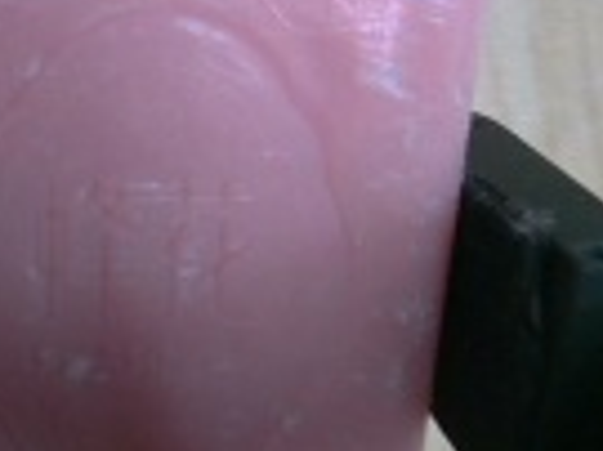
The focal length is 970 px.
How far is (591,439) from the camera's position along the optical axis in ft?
0.248

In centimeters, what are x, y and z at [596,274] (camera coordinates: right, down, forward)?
(1.9, 0.3, 7.0)

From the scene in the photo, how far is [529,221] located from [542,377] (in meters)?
0.011

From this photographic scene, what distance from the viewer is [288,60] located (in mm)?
65

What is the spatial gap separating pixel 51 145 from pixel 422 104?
0.99 inches

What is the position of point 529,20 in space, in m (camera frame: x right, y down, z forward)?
(0.029, -0.027, 0.136)

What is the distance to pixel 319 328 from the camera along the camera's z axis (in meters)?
0.072

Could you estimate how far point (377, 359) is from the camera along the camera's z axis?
0.075m

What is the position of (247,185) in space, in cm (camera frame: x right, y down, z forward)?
(-0.4, -0.3, 6.7)

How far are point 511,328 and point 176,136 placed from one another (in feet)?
0.091

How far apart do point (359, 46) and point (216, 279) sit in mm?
19

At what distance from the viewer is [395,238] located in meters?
0.072

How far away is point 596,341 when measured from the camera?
72mm

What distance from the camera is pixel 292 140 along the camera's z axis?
0.067 meters

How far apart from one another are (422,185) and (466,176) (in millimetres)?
10

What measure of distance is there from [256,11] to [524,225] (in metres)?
0.025

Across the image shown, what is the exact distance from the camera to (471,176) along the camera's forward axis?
0.080 m

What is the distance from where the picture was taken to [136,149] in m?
0.065
